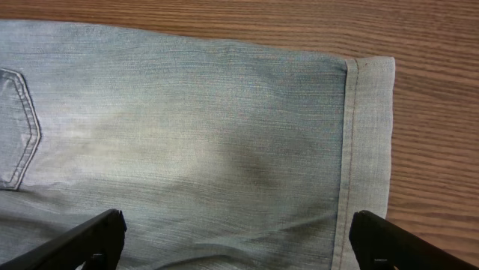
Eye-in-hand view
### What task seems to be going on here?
Handling clothing, perhaps folding or flattening it

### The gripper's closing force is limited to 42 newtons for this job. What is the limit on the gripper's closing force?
The closing force is limited to 42 newtons.

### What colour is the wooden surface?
Brown

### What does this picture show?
A faded denim garment with a stitched band along its right edge and a pocket at the left lies on a wood-grain surface, with two dark gripper fingers at the bottom corners.

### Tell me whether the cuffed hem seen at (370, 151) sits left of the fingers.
No

